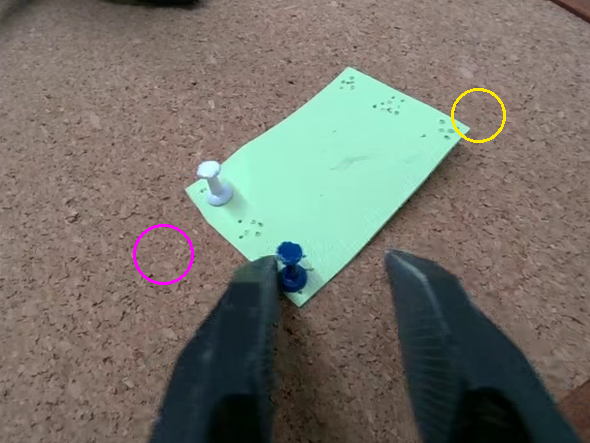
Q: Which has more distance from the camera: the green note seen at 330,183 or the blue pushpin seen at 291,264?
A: The green note.
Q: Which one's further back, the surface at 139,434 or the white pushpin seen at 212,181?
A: The white pushpin seen at 212,181.
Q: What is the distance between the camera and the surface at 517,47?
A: 16.0 cm.
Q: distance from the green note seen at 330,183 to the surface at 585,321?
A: 7.5 cm.
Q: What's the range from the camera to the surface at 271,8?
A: 17.6 cm.
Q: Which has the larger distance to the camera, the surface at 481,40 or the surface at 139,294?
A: The surface at 481,40.
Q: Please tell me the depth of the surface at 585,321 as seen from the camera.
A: 10.0 cm.
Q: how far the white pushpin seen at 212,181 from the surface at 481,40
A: 12.5 cm.
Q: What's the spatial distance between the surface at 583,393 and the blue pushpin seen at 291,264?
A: 7.1 cm.
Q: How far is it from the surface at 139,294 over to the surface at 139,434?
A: 3.4 cm.
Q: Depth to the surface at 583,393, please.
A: 8.9 cm.
